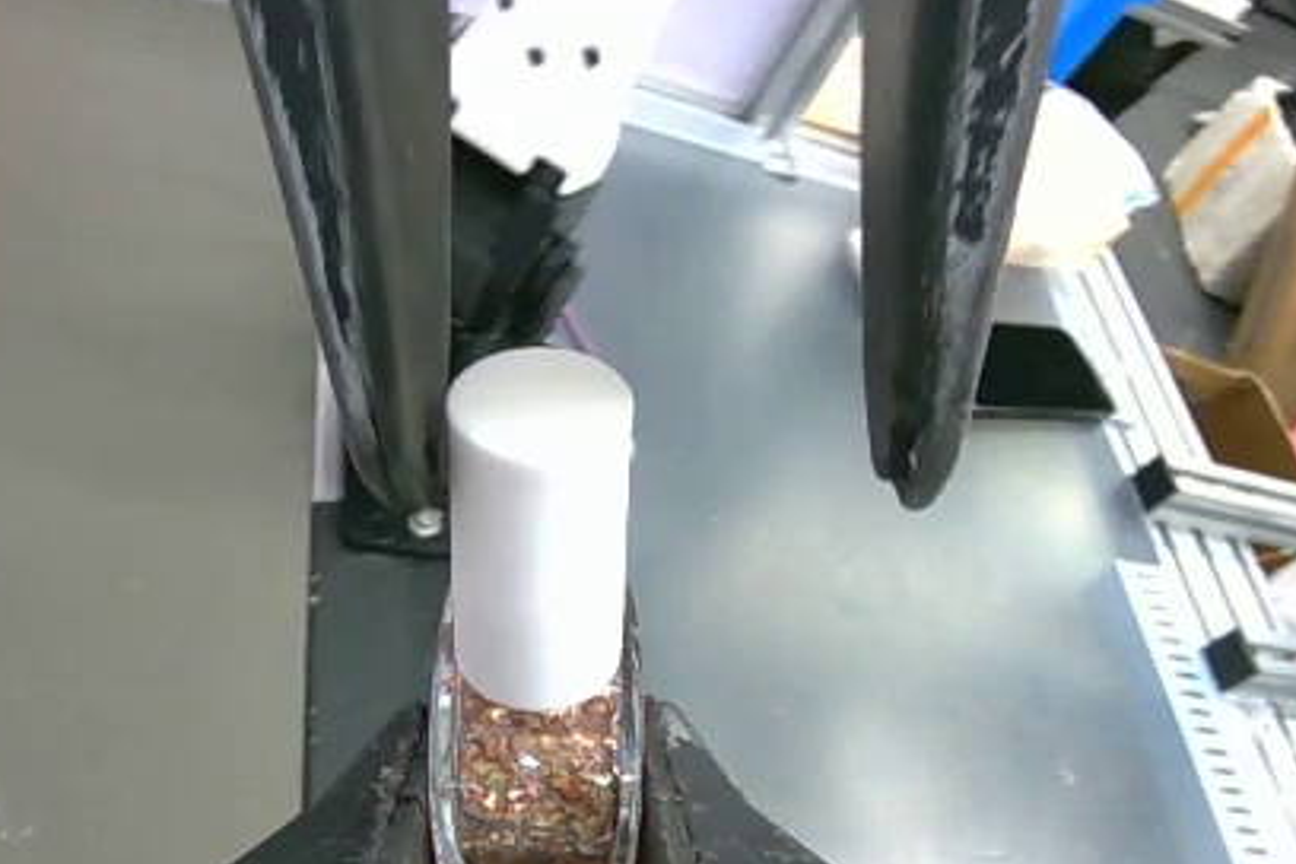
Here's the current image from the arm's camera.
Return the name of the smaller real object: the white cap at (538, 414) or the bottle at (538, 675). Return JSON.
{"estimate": "white cap"}
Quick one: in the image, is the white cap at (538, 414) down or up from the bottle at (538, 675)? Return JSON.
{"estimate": "up"}
